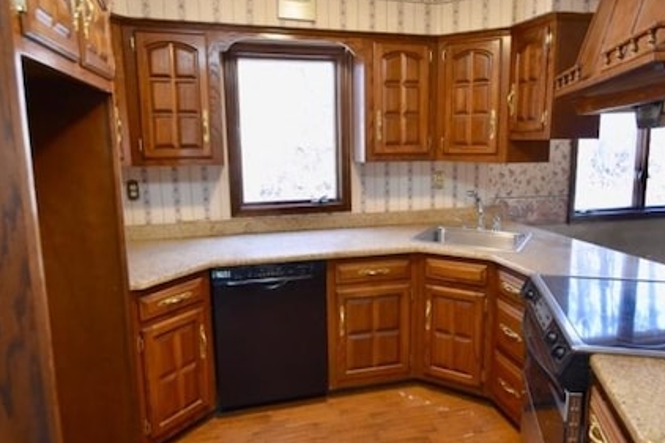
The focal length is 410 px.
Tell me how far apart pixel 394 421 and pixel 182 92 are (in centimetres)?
219

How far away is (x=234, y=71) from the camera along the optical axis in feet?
8.56

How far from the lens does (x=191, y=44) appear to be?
2328 millimetres

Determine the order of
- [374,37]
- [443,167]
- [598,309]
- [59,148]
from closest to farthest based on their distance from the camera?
[598,309] → [59,148] → [374,37] → [443,167]

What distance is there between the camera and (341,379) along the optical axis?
2502mm

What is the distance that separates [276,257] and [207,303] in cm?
43

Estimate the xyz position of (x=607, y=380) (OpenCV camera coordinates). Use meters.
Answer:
(0.71, 0.40, 1.03)

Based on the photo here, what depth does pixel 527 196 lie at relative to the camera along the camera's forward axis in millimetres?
2968

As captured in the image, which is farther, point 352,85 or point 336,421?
point 352,85

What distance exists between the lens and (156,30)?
227cm

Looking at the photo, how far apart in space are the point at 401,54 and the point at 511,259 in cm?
145

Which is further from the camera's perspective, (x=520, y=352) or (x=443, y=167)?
(x=443, y=167)

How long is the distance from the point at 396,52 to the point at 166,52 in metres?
1.38

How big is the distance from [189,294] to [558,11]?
249 centimetres

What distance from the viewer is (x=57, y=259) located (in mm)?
1808

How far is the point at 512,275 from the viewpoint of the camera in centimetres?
206

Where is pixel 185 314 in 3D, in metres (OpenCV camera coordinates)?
(-0.73, 0.45, 2.16)

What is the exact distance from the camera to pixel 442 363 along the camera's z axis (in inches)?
97.6

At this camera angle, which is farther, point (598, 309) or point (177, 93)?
point (177, 93)

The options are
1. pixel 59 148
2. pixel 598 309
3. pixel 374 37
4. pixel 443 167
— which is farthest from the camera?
pixel 443 167

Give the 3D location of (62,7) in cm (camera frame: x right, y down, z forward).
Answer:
(-82, -66, 125)

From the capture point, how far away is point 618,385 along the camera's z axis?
1.00 m

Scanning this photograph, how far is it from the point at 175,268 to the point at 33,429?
3.36 feet
